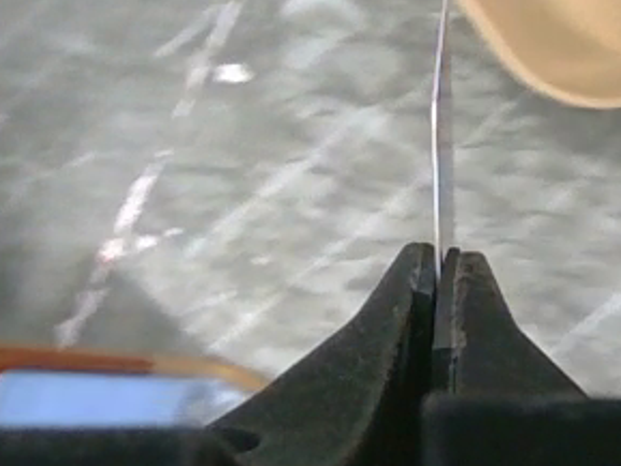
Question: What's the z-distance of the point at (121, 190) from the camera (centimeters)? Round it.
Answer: About 31 cm.

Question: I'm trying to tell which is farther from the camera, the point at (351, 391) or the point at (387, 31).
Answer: The point at (387, 31).

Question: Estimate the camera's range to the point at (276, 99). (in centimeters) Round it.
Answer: About 30 cm.

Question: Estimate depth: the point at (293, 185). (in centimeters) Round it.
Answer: About 31 cm.

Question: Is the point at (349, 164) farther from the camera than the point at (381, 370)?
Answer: Yes.

